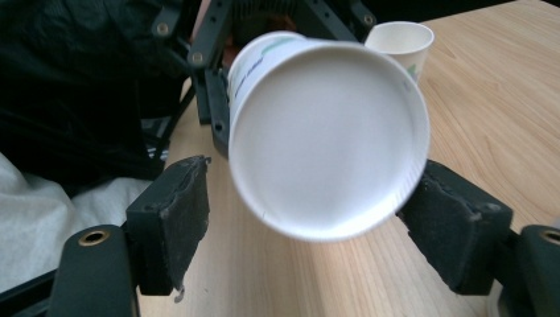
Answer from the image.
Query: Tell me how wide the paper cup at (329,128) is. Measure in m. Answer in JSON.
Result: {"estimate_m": 0.056}
